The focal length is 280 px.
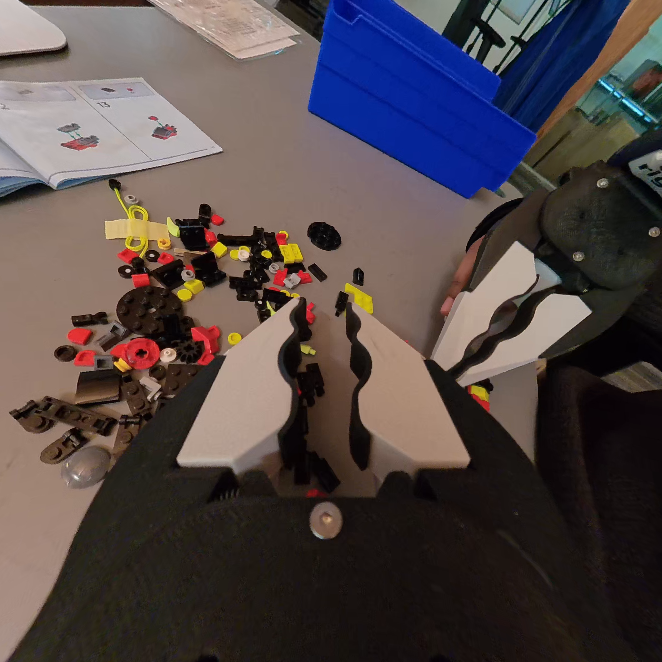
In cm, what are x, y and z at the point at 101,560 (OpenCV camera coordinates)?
(-4.0, 4.0, 4.8)

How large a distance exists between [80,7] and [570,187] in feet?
1.540

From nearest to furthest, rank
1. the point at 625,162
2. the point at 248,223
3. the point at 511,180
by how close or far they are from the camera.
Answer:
the point at 625,162 < the point at 248,223 < the point at 511,180

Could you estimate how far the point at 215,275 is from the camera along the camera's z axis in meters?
0.183

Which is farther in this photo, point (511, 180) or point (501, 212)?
point (511, 180)

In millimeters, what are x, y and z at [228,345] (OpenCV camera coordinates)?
(-63, 9, 170)

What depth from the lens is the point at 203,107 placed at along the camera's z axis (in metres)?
0.277

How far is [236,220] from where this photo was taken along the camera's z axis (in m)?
0.222

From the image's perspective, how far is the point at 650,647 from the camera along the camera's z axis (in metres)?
0.138

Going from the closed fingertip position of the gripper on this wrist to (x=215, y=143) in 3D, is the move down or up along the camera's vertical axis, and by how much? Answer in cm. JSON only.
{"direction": "up", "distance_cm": 15.9}

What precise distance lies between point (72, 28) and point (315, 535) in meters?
0.444

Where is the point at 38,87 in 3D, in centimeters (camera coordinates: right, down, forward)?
(-21.9, -18.2, 20.7)

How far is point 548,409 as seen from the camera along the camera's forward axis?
0.816 ft

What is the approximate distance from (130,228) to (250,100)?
0.245 meters

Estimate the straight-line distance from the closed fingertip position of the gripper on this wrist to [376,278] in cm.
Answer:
11.6

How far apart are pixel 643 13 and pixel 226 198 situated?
2.891 meters

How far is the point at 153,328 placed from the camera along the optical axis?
0.502 ft

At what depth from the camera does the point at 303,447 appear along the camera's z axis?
155 millimetres

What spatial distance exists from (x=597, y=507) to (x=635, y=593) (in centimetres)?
4.4

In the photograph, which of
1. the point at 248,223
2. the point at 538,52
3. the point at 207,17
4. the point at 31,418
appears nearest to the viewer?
the point at 31,418

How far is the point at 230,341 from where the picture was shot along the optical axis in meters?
0.170

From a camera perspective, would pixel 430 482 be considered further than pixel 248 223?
No

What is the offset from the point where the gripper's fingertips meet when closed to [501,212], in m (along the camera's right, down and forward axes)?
(0.158, -0.096, 0.106)

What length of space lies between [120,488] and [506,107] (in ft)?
6.585

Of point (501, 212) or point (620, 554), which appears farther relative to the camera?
point (501, 212)

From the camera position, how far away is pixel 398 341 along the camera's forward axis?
0.104 metres

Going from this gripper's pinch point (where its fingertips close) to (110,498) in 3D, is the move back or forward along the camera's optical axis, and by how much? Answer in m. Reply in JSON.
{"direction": "back", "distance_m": 0.096}
